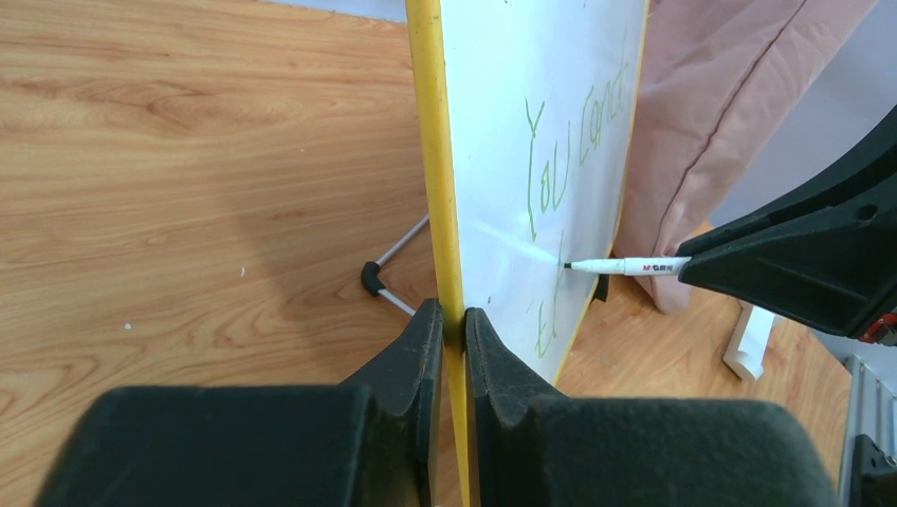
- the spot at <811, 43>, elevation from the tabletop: 0.242m
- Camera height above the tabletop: 0.243m
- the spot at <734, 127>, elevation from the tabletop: 0.171m
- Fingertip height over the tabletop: 0.134m
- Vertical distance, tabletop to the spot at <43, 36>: 0.000m
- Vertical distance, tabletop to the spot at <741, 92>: 0.192m
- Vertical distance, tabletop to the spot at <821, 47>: 0.245m
